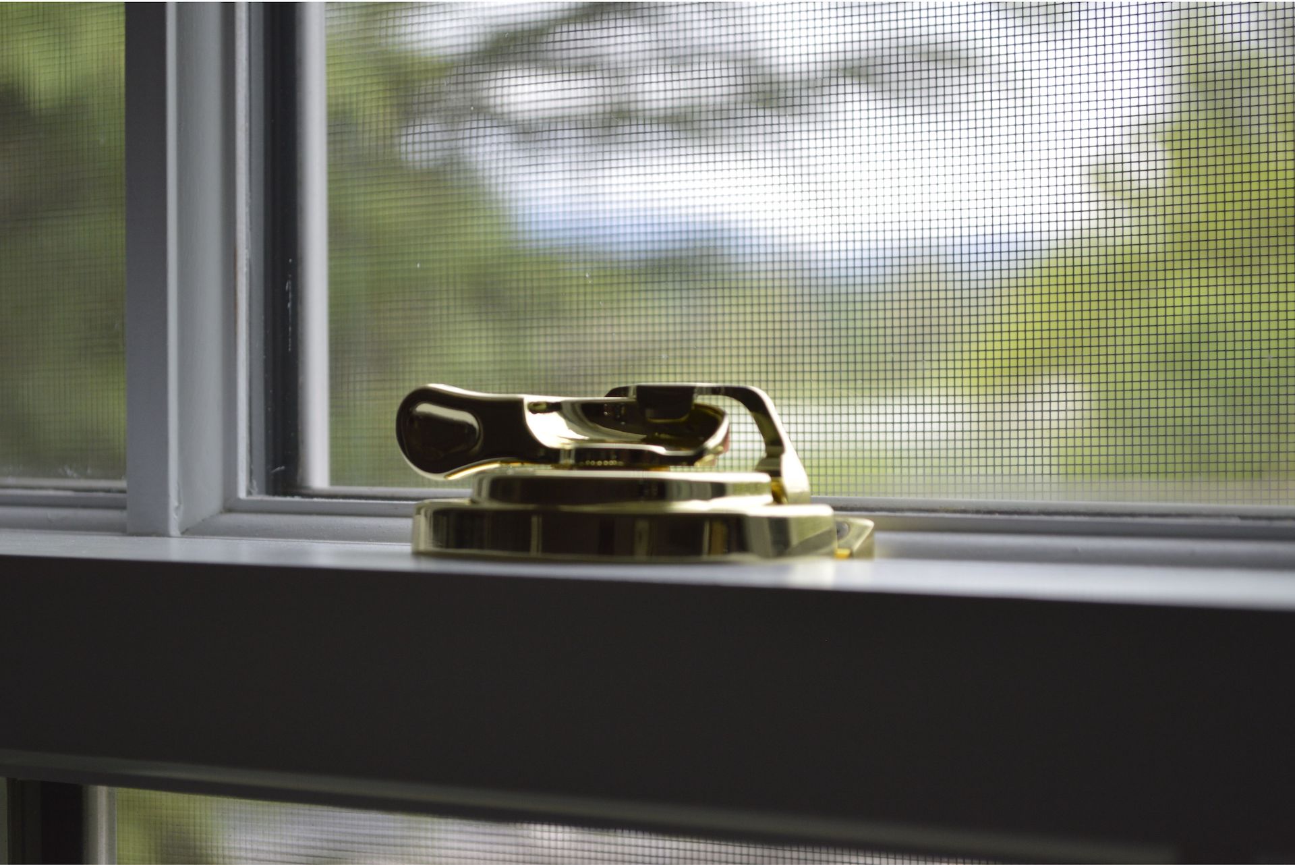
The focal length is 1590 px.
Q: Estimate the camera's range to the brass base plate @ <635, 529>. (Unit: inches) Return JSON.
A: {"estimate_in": 8.3}
